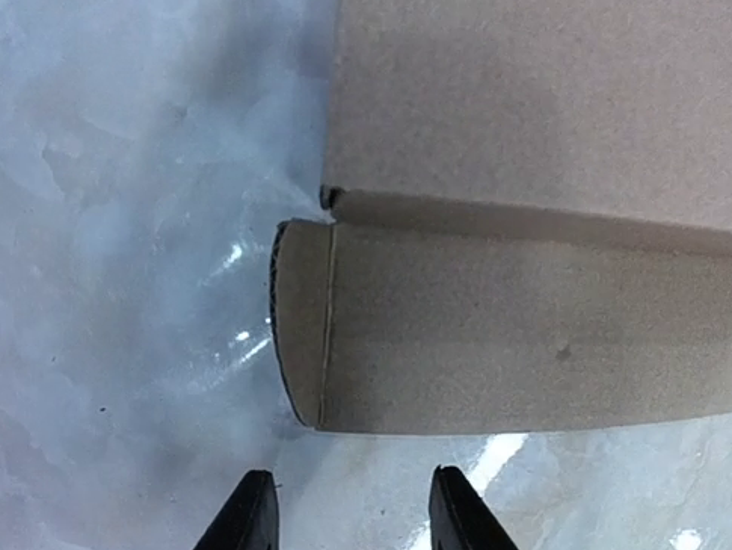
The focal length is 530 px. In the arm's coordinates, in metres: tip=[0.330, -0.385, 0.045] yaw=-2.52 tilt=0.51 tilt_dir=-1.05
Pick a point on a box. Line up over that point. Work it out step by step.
Box: at (580, 73)
Going straight down, the gripper lands at: (344, 441)
Offset right in the image ≈ 0.036 m
Offset up in the image ≈ 0.073 m
Image right, in the arm's axes = (cos(yaw), sin(yaw)) = (cos(-2.52), sin(-2.52)) = (-0.813, -0.582)
Image up, in the arm's axes = (-sin(yaw), cos(yaw)) = (0.582, -0.813)
Move = offset right × image right + offset up × image up = 0.036 × (-0.813, -0.582) + 0.073 × (0.582, -0.813) = (0.013, -0.080) m
New position = tip + move = (0.330, -0.385) + (0.013, -0.080) = (0.343, -0.465) m
Distance to move = √(0.013² + (-0.080)²) = 0.081 m
Lined up before moving (within 0.02 m)? 0.081 ≥ 0.02, so no
